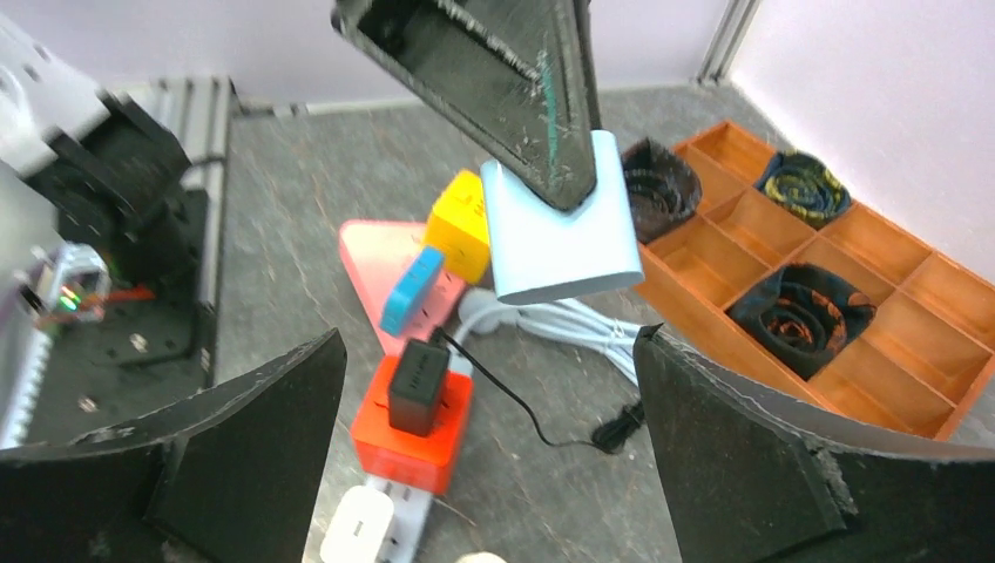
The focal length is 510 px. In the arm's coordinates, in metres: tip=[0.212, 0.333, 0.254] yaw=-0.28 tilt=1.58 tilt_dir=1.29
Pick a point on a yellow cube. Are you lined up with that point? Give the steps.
Yellow cube: at (458, 237)
Going straight down, the gripper lands at: (450, 540)
Offset right in the picture ~ -0.008 m
Offset up in the picture ~ 0.202 m
Picture right, in the arm's axes = (cos(yaw), sin(yaw)) = (cos(-0.28), sin(-0.28)) = (0.961, -0.276)
Picture up, in the arm's axes = (-sin(yaw), cos(yaw)) = (0.276, 0.961)
Move = offset right * picture right + offset up * picture up = -0.008 * (0.961, -0.276) + 0.202 * (0.276, 0.961) = (0.048, 0.196) m
Target = tip + move = (0.212, 0.333) + (0.048, 0.196) = (0.260, 0.529) m
Length of the move = sqrt(0.048**2 + 0.196**2) = 0.202 m
Lined up (within 0.02 m)? 0.202 >= 0.02, so no
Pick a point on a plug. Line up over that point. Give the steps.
Plug: at (422, 366)
Going straight down, the gripper lands at: (450, 540)
Offset right in the picture ~ -0.023 m
Offset up in the picture ~ 0.054 m
Picture right, in the arm's axes = (cos(yaw), sin(yaw)) = (cos(-0.28), sin(-0.28)) = (0.961, -0.276)
Picture up, in the arm's axes = (-sin(yaw), cos(yaw)) = (0.276, 0.961)
Move = offset right * picture right + offset up * picture up = -0.023 * (0.961, -0.276) + 0.054 * (0.276, 0.961) = (-0.007, 0.058) m
Target = tip + move = (0.212, 0.333) + (-0.007, 0.058) = (0.205, 0.391) m
Length of the move = sqrt((-0.007)**2 + 0.058**2) = 0.058 m
Lined up before the move (within 0.02 m)? 0.058 >= 0.02, so no
